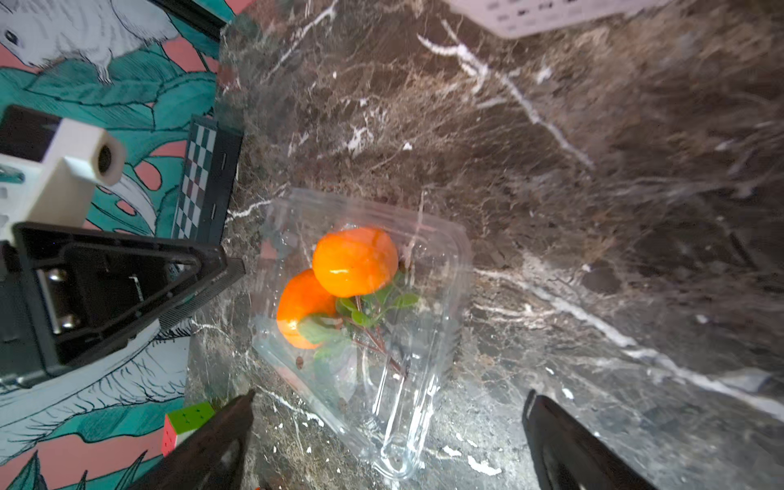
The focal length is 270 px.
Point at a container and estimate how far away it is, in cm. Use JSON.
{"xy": [368, 388], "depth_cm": 23.9}
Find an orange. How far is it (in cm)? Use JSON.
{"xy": [355, 256], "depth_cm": 17.9}
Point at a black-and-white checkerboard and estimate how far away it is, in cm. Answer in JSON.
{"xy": [202, 135], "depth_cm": 43.2}
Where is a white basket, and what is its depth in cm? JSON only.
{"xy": [513, 19], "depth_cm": 15.1}
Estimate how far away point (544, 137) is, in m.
0.165
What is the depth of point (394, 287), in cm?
22.8
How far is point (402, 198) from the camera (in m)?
0.228
